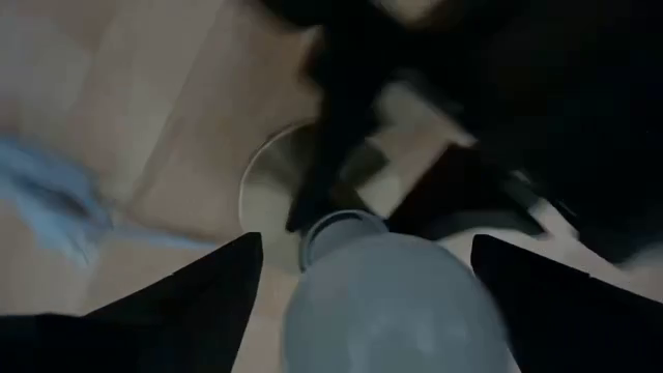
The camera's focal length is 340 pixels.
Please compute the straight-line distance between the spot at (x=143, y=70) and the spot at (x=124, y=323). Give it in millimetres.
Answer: 161
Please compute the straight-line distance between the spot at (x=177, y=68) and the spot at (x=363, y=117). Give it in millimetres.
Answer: 123
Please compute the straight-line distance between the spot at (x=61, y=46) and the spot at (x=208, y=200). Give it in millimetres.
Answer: 104
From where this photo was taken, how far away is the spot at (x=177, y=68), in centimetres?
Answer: 17.7
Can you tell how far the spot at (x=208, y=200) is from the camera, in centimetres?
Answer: 19.9
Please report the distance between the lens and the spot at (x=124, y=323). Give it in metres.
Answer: 0.053
